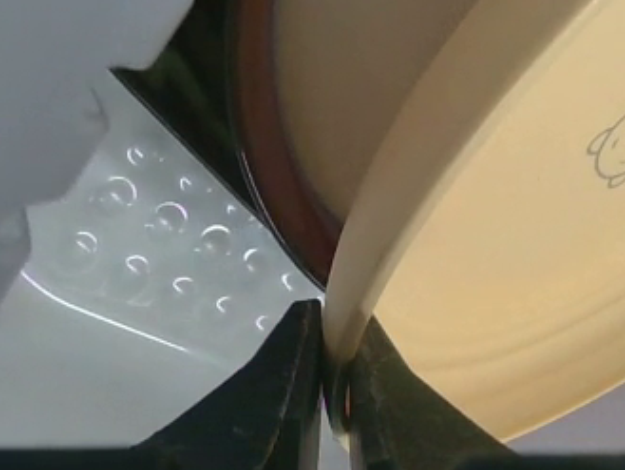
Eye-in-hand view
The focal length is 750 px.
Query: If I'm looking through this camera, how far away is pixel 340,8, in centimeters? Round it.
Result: Roughly 18 cm.
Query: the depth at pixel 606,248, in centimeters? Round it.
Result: It's about 20 cm away.
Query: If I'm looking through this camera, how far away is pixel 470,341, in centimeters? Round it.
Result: 19 cm, roughly.
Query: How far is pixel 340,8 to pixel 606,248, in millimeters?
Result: Estimated: 98 mm.
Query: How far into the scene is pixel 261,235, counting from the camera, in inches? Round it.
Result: Depth: 10 in.
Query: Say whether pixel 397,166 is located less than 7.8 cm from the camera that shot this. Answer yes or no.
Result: No.
